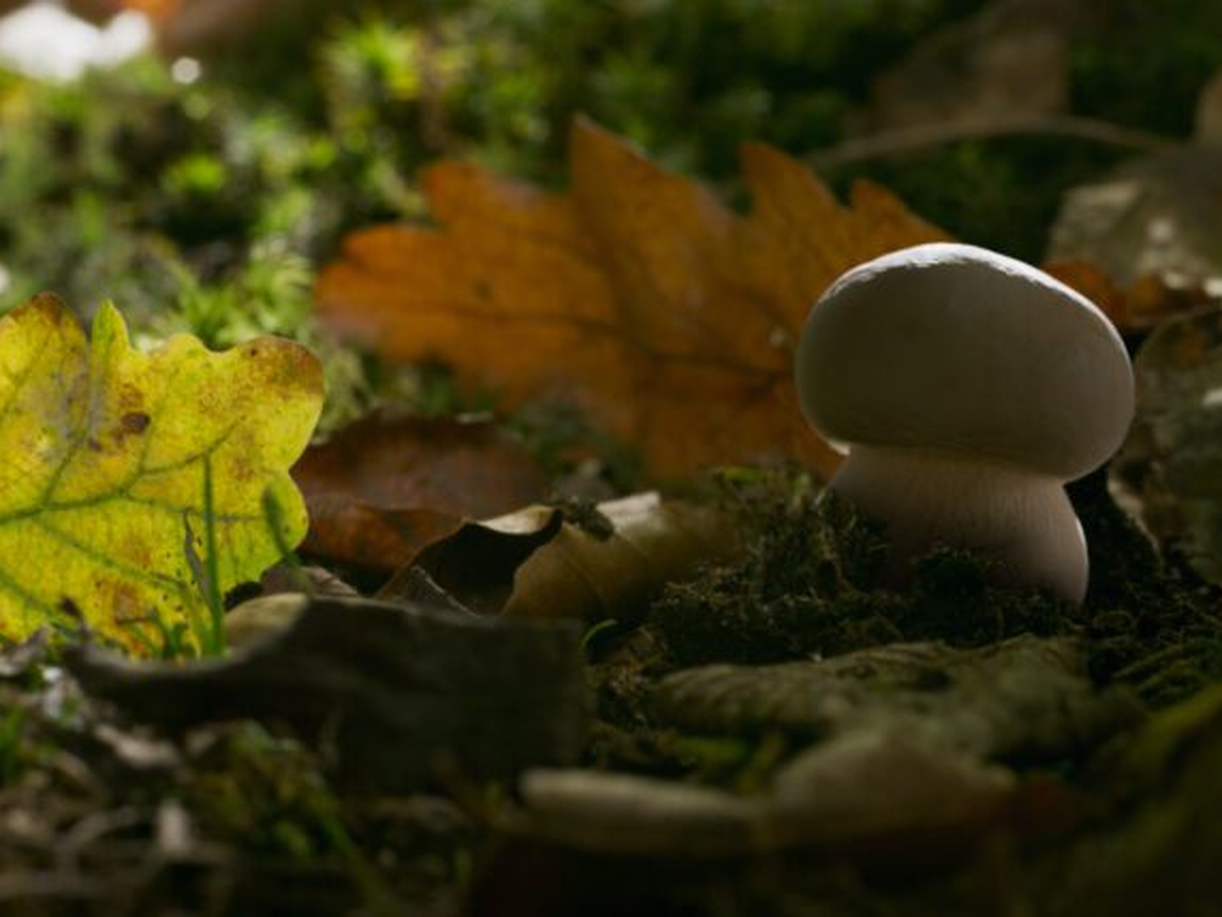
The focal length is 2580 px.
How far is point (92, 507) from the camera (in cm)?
34.8
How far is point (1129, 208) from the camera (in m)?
0.53
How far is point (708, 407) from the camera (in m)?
0.47
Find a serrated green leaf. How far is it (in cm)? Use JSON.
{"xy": [63, 484], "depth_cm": 34.8}
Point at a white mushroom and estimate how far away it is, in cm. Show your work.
Position in the image: (964, 402)
Endpoints: (851, 272), (1088, 582)
Apparent span = √((1088 - 851)² + (582 - 272)²) = 390 px
Physical span ≈ 5.3 cm
Depth = focal length · physical span / apparent span = 2580 · 5.3 / 390 = 35.1 cm
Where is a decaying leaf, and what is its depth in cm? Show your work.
Position in the image: (624, 293)
Endpoints: (321, 281), (943, 238)
Apparent span = √((943 - 321)² + (281 - 238)²) = 623 px
Physical span ≈ 11.6 cm
Depth = focal length · physical span / apparent span = 2580 · 11.6 / 623 = 48.0 cm
